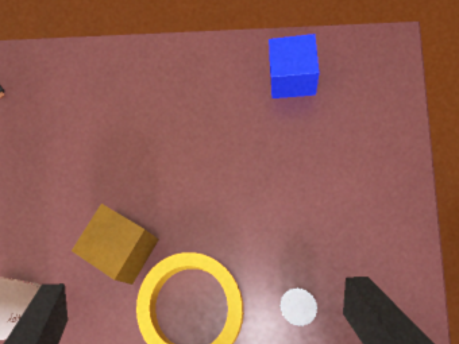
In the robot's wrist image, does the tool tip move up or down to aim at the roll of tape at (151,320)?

Down

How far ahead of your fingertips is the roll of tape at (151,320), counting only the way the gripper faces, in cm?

23.2 cm

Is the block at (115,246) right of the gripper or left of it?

Left

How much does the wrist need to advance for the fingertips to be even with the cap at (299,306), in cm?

20.8 cm

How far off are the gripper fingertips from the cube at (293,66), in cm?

34.8 cm

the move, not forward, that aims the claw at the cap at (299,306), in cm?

Right 10.2 cm / down 13.7 cm

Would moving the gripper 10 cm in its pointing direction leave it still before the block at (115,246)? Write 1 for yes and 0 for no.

1

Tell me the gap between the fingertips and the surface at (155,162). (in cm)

35.1 cm

